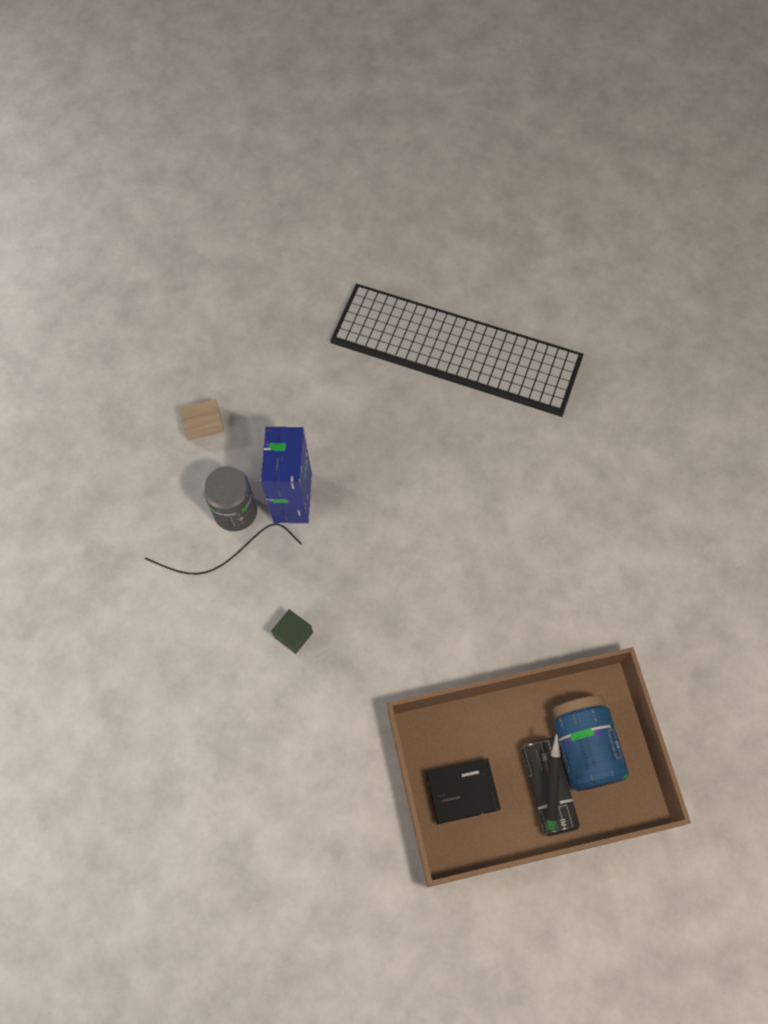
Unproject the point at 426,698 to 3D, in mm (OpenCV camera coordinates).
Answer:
(63, 276, 1448)

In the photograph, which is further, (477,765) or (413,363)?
(413,363)

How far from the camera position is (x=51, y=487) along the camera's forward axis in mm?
1660

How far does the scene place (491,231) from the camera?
72.89 inches

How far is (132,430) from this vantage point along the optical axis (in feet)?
5.576

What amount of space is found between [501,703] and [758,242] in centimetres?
101.1

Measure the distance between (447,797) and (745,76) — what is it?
1558mm

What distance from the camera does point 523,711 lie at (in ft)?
4.948

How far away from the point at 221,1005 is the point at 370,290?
1190mm

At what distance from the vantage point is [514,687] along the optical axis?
1522 mm

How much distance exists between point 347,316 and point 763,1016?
1273 mm

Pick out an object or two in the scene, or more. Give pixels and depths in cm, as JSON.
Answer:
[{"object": "can", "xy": [540, 782], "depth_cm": 142.2}]

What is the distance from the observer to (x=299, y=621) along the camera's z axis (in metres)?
1.522

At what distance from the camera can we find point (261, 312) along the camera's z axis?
1.788m

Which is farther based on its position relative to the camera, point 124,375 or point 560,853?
point 124,375

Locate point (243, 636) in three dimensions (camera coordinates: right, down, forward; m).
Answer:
(-0.224, 0.199, 1.560)

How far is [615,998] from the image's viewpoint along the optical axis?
1.361m
